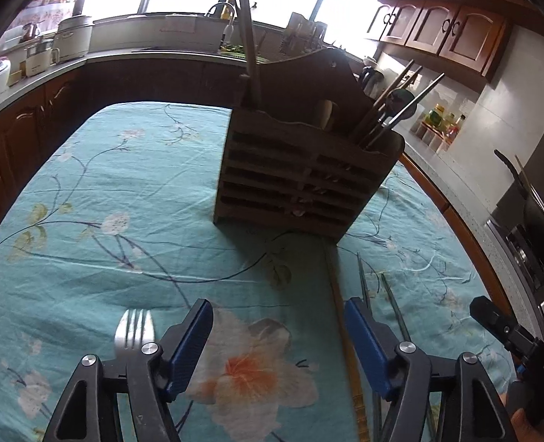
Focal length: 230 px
Operator: How far back from the lens is the spot at pixel <321, 60> (mm)?
Robot: 183
Operator: Estimate, in the real 3D scene, the distance from the spot at pixel <218, 337> to the spot at pixel <321, 60>. (Unit: mm)
Robot: 253
Operator: What's the distance from my viewpoint to the spot at pixel <256, 139> (mm)?
Robot: 177
Operator: Say whether the spot at pixel <300, 334> is located less than 400 millimeters from the camera that shot this.
Robot: yes
Operator: How far from the spot at pixel <230, 46> is the spot at pixel <262, 220> (mm)?
Robot: 1299
Operator: Depth of the spot at pixel <218, 337> from the viewer (mm)?
Robot: 158
Operator: What's the depth of the spot at pixel <348, 79> in this frame (mm)?
Robot: 193
Operator: Work out how far the spot at pixel <262, 220> is from the camera's viewpoint. (Unit: mm)
Robot: 240
